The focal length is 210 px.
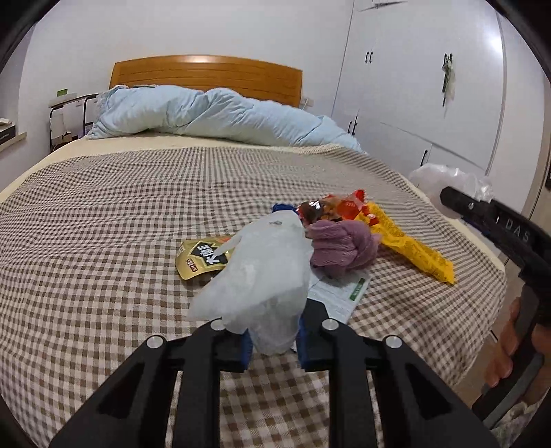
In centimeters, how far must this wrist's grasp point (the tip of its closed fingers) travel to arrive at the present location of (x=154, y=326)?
10.8

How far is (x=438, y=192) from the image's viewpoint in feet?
0.461

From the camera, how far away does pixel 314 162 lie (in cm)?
72.0

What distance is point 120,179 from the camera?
38.2 cm

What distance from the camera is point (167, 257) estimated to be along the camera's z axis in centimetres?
21.4

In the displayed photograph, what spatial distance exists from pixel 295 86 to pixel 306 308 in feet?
6.931

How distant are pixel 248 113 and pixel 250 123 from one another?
0.046 metres

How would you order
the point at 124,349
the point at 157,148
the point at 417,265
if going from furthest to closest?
the point at 157,148 → the point at 417,265 → the point at 124,349

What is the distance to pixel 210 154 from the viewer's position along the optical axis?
601mm

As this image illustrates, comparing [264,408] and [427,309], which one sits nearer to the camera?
[264,408]

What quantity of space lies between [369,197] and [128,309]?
55.6cm

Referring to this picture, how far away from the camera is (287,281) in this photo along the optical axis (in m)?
0.086

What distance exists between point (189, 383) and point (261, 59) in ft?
7.070

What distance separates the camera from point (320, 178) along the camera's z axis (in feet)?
1.857

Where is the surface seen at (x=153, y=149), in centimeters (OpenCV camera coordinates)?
(-41.2, -28.5, 60.4)

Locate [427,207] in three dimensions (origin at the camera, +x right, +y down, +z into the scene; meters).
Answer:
(0.513, -0.082, 0.565)

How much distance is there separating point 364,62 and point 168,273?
7.251ft

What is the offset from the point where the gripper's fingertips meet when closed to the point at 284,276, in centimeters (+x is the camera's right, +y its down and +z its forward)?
(0.5, -1.6, -4.3)

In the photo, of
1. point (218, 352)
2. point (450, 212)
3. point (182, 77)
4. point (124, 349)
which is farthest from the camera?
point (182, 77)

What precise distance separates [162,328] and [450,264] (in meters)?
0.456

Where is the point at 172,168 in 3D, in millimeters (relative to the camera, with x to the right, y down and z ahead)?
(-250, -158, 463)

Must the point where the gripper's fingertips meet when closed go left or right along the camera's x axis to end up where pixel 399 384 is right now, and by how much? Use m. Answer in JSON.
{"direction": "right", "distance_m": 0.038}

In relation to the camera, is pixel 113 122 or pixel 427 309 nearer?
pixel 427 309

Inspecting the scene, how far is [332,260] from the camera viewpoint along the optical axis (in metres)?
0.220

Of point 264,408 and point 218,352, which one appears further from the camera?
point 264,408

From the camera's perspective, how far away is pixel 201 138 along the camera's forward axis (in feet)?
2.636

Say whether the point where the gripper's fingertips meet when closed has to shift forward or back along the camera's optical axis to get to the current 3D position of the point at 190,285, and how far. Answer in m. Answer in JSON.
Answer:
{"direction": "forward", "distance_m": 0.059}
